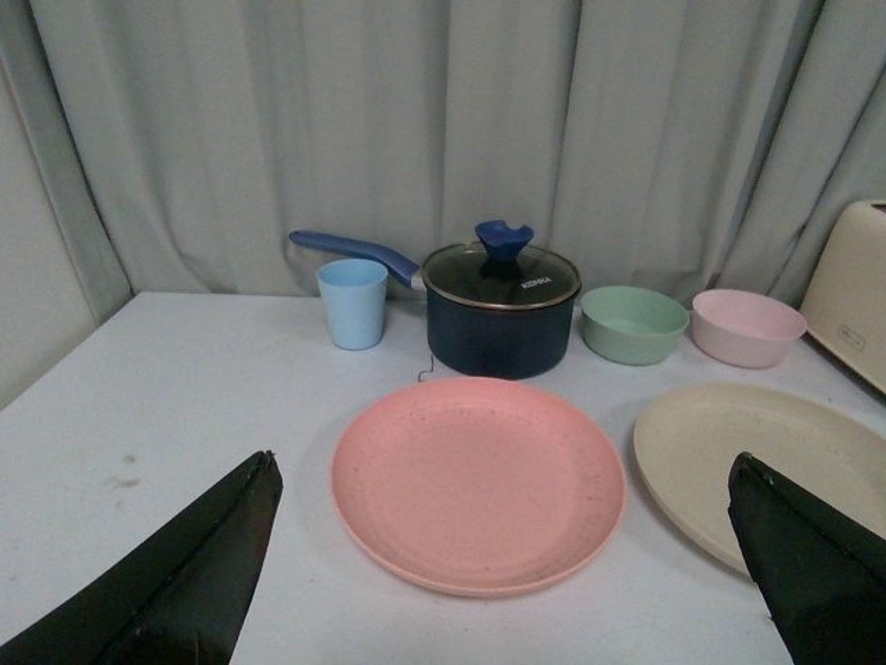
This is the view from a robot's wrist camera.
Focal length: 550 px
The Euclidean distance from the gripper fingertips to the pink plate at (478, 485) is 0.358 m.
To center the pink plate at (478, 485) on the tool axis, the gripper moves 0.020 m to the right and 0.255 m down.
